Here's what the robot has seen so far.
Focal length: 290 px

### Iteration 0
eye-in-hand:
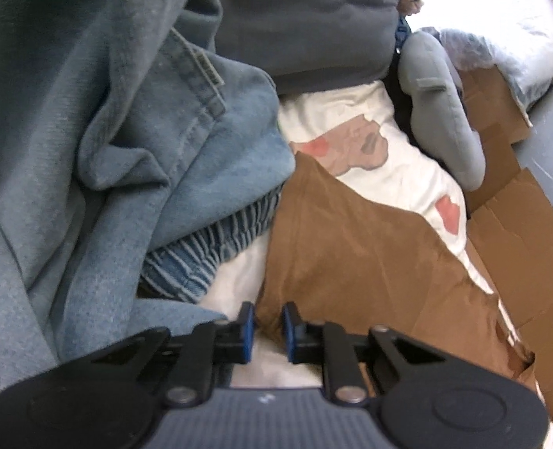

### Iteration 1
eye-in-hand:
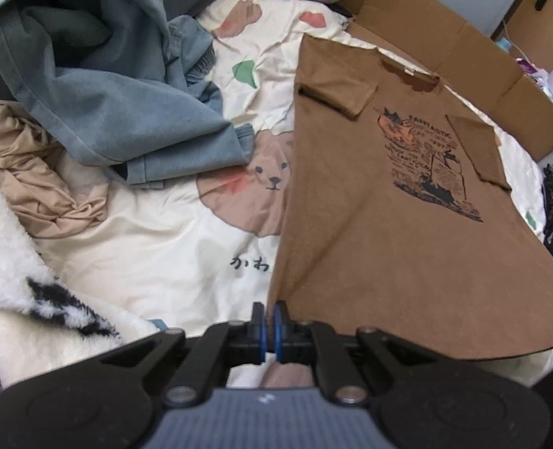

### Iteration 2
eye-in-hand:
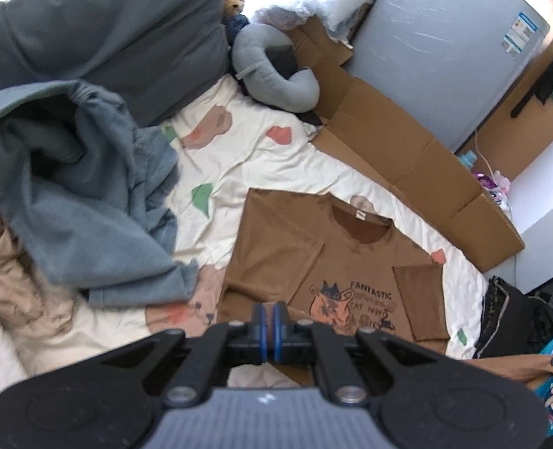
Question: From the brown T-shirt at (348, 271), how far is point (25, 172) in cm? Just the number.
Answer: 61.9

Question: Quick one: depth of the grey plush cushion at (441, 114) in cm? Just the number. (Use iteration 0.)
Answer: 34.0

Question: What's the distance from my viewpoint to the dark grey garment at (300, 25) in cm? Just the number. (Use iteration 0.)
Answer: 25.8

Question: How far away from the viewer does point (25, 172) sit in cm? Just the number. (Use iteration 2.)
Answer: 27.9

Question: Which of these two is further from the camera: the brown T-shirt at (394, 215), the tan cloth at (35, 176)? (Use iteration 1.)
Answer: brown T-shirt

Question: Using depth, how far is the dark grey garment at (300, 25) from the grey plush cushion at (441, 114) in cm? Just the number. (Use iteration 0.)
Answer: 23.2

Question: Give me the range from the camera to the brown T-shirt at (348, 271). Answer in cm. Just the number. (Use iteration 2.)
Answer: 59.8

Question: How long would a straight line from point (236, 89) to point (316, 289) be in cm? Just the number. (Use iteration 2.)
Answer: 55.3

